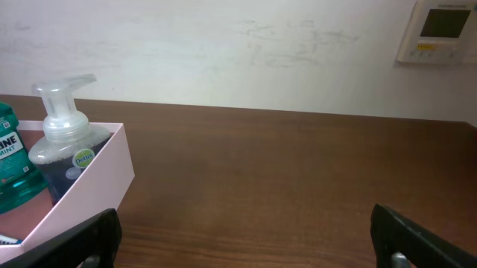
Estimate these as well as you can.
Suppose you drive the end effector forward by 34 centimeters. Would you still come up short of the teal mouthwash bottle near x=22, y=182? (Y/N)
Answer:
N
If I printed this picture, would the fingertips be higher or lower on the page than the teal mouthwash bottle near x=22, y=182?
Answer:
lower
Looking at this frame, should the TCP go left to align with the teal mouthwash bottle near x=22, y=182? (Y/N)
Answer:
Y
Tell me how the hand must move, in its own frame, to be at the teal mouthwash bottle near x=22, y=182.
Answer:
left: 28.0 centimeters, down: 11.7 centimeters and forward: 18.4 centimeters
